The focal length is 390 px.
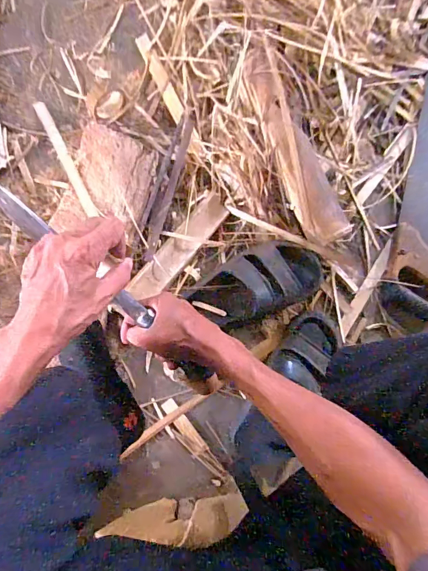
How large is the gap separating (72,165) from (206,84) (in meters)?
0.251

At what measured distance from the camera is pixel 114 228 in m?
0.348

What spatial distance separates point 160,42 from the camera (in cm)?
66.5

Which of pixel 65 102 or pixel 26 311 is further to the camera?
pixel 65 102

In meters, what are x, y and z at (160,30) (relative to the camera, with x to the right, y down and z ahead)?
(-0.085, -0.403, 0.664)

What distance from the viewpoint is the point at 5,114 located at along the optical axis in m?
0.636

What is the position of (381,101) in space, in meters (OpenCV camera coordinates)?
(0.289, -0.313, 0.700)

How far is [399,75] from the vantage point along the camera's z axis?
701 mm

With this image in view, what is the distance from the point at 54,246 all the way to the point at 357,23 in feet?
2.078

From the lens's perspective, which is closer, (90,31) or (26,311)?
(26,311)

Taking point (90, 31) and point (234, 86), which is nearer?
point (234, 86)

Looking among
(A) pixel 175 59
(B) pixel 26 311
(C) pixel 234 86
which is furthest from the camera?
(A) pixel 175 59

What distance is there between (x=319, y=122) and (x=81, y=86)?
39.3cm

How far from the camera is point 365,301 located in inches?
25.90

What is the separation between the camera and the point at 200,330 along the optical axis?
0.405 m

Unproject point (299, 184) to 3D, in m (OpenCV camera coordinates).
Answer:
(0.129, -0.148, 0.599)

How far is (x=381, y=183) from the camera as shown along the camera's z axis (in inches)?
27.16

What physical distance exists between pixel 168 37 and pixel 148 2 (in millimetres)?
78

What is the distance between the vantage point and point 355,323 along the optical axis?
65.1 centimetres

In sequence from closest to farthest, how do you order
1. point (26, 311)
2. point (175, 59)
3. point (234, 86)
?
point (26, 311), point (234, 86), point (175, 59)

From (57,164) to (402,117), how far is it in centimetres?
59.9

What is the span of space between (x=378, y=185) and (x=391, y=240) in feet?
0.323

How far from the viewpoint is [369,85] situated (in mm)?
700
